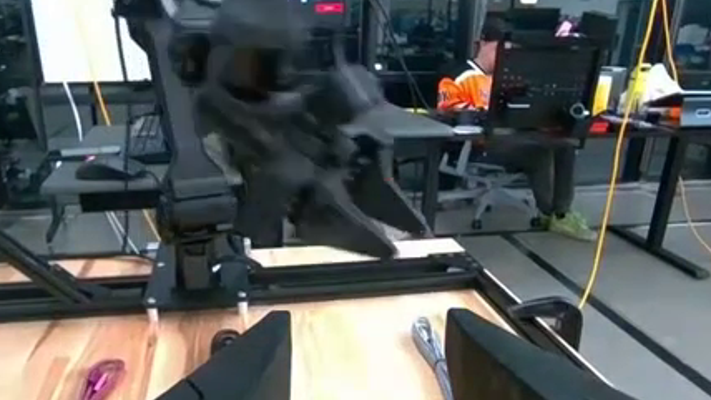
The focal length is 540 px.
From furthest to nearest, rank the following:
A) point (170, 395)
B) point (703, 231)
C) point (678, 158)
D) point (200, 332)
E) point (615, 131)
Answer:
1. point (703, 231)
2. point (678, 158)
3. point (615, 131)
4. point (200, 332)
5. point (170, 395)

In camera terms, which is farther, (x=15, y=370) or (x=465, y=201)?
(x=465, y=201)

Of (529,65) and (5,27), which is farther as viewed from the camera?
(5,27)

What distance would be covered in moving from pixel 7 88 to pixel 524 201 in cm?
326.6

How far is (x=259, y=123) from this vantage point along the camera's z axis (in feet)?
1.362

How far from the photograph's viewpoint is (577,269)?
9.153ft

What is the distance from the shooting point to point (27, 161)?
3.277m

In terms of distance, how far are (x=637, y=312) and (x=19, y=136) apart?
3.552 m

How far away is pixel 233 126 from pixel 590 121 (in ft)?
7.144

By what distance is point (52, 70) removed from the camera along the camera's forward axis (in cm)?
269.4

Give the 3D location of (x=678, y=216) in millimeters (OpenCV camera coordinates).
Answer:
(2104, 115, 3613)

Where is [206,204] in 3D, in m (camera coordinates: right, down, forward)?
(-0.171, 0.006, 0.608)

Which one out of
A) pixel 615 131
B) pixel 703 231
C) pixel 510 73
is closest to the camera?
pixel 510 73

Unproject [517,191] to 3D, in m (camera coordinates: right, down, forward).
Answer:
(1.037, -0.048, 3.536)

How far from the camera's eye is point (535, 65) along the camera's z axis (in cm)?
221.9

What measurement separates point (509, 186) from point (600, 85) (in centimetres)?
115.1

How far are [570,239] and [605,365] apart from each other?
1.276 m

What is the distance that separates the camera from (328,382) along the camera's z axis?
512mm

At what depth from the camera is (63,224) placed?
293.7cm

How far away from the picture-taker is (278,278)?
0.698m

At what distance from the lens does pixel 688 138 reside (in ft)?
8.948

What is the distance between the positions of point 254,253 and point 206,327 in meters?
0.210

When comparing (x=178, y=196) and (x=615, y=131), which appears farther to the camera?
(x=615, y=131)
